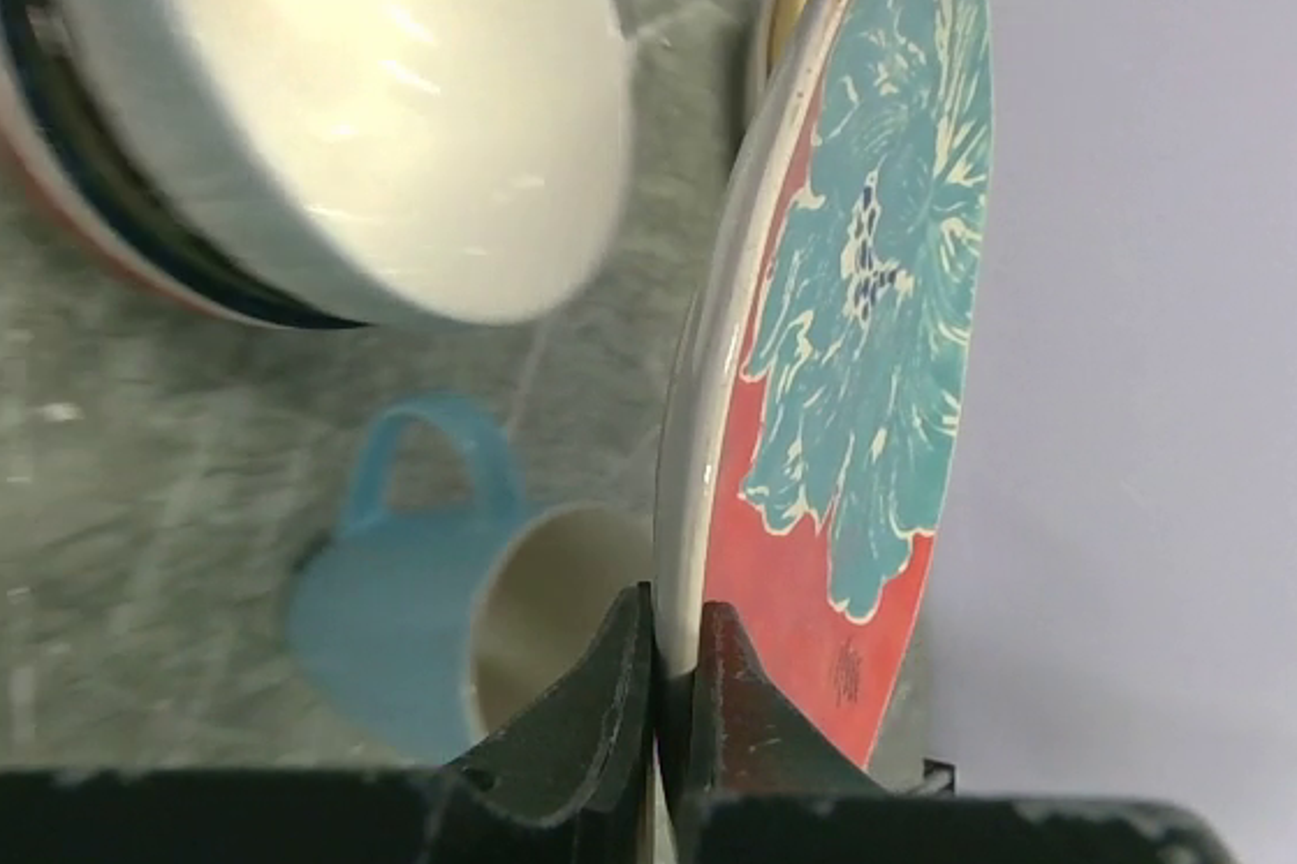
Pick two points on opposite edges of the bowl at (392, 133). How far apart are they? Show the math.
Actual size ≈ 10.7 cm
Opposite edges: (119, 138), (631, 138)
Apparent size = 631 − 119 = 512 px
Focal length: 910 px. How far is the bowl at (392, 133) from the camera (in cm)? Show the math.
Depth = focal length × actual size ÷ apparent size = 910 × 10.7 ÷ 512 = 19.0 cm
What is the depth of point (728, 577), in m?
0.174
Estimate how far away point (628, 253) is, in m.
0.412
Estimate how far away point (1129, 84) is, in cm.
66.8
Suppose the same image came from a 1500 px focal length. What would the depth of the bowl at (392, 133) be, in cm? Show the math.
Depth = focal length × actual size ÷ apparent size = 1500 × 10.7 ÷ 512 = 31.3 cm
